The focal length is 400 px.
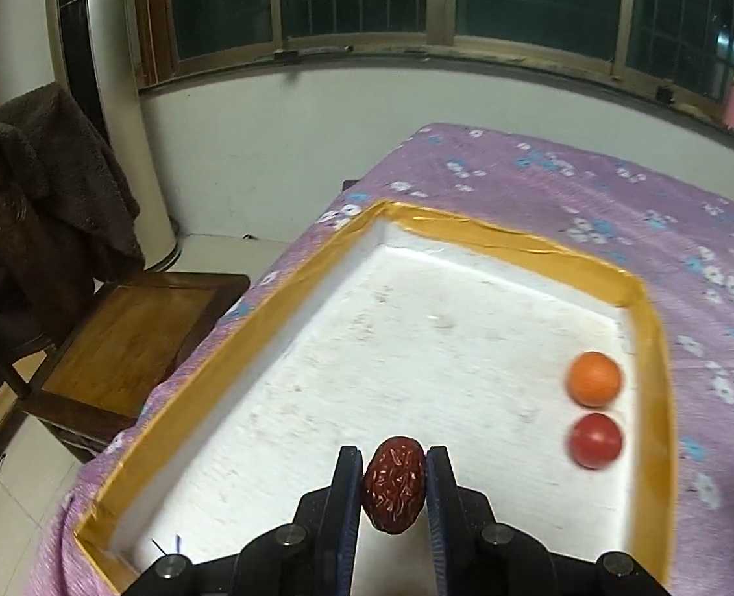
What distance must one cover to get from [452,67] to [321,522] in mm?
1324

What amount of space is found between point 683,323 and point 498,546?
305 millimetres

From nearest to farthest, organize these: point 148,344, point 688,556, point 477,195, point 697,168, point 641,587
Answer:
point 641,587, point 688,556, point 477,195, point 148,344, point 697,168

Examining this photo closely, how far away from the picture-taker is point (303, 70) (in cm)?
125.3

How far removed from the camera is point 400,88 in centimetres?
120.0

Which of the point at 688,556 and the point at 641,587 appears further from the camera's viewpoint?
the point at 688,556

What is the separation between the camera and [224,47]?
54.30 inches

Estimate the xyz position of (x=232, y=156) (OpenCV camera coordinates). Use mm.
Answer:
(-566, -608, 1557)

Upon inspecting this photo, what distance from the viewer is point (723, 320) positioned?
0.26 meters

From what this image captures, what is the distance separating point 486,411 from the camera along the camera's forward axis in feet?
0.66

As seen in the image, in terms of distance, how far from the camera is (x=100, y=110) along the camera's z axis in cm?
114.7

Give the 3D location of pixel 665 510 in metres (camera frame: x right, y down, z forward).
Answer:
(0.127, 0.086, 0.116)

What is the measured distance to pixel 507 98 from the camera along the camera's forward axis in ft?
3.62

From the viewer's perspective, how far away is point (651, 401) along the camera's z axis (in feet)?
0.58

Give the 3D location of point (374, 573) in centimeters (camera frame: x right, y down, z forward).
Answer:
(0.1, 11.2, 13.6)

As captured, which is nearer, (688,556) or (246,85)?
(688,556)

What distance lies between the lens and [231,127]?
147.1 centimetres

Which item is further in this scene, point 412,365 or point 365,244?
point 365,244

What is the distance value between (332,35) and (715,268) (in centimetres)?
145.2

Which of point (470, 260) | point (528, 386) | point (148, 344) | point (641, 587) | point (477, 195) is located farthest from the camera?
point (148, 344)

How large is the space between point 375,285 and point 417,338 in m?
0.06

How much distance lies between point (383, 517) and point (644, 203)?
21.68 inches

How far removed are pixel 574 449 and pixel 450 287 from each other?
0.483ft
